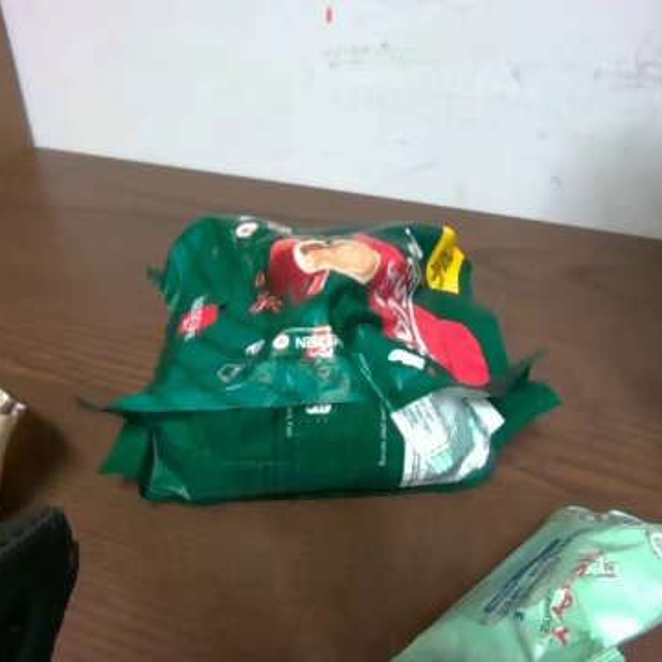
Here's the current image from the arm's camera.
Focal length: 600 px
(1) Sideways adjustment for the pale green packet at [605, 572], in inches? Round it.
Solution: Approximately 3 inches right.
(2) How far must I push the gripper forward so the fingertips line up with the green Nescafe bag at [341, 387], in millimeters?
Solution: 166 millimeters forward.
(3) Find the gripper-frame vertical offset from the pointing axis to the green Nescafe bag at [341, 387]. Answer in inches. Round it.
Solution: The gripper should go 3 inches down.
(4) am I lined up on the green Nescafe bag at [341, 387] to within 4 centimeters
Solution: no
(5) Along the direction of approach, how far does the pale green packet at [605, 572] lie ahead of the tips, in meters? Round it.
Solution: 0.08 meters or so.
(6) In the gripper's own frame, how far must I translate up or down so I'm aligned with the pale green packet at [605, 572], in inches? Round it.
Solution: Shift 4 inches down.
